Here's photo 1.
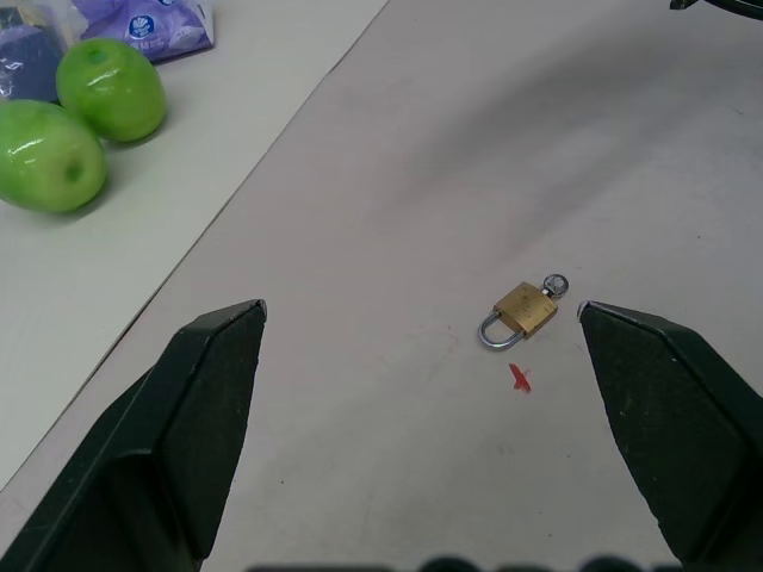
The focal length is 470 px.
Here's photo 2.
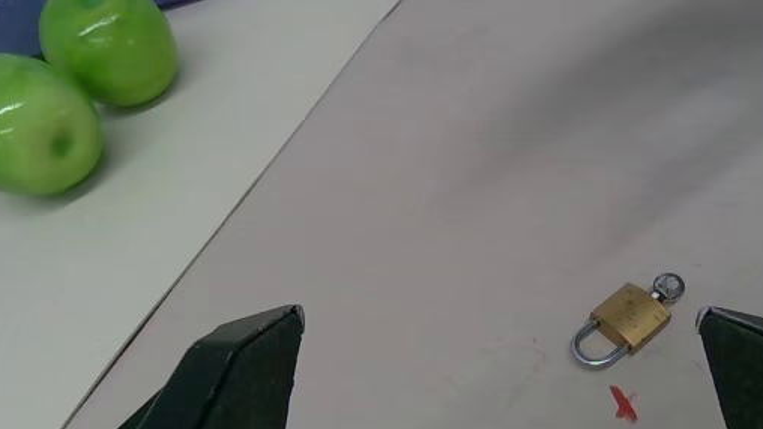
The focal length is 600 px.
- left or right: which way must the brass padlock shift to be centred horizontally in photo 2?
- Left
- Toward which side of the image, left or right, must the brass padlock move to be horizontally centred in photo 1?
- Left
